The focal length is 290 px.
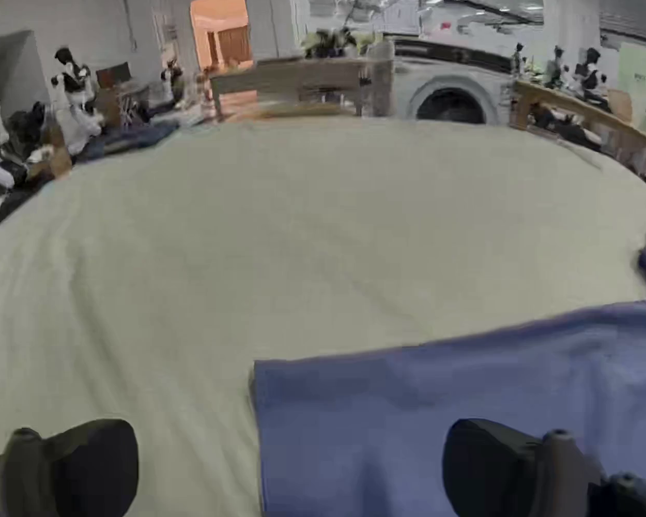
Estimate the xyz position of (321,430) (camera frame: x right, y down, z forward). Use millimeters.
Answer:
(1, 95, 146)

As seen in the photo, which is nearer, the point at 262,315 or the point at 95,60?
the point at 262,315

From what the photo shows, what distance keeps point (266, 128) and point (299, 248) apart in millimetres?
539

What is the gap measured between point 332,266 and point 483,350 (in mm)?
142

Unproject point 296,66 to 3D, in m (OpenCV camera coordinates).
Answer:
(-0.091, -0.851, 1.134)

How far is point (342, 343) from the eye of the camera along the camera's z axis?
7.72 inches

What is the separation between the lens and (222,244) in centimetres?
28.8

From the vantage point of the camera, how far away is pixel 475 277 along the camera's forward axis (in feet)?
0.816

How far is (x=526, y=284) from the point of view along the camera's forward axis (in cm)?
24.2

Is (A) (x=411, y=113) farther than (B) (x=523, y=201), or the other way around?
(A) (x=411, y=113)

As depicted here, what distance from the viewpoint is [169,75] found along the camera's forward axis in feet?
8.733

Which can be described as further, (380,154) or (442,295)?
(380,154)

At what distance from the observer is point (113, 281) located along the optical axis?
9.57 inches

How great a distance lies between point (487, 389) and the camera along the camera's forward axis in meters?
0.159

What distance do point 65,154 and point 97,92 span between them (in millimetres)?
2368

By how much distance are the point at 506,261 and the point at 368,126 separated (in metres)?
0.547

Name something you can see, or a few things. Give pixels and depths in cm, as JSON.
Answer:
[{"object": "shirt", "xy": [328, 472], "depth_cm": 12.7}]

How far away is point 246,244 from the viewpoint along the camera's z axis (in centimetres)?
28.7
